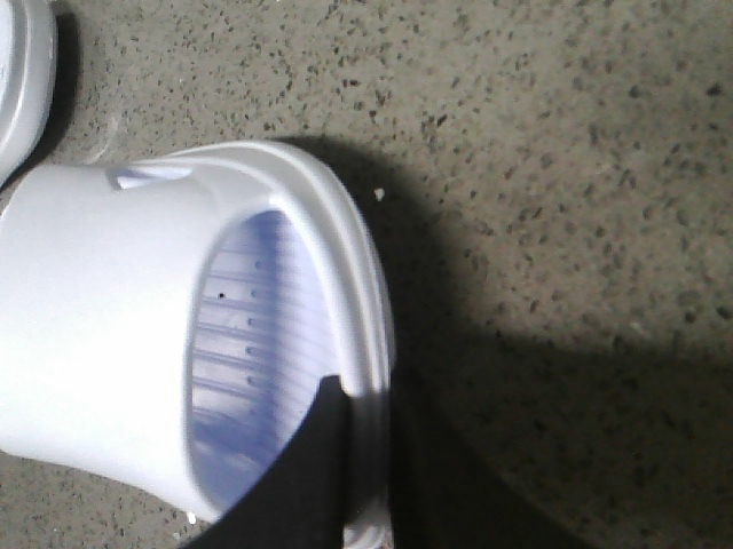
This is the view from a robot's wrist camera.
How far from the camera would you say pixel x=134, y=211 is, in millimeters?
About 134 millimeters.
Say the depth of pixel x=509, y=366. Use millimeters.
About 128 millimeters.
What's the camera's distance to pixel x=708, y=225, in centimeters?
About 10.5 centimeters.
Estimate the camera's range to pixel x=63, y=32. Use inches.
About 11.2 inches.
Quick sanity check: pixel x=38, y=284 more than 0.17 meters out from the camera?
No.
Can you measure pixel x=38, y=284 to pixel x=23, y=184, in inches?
About 1.3 inches.
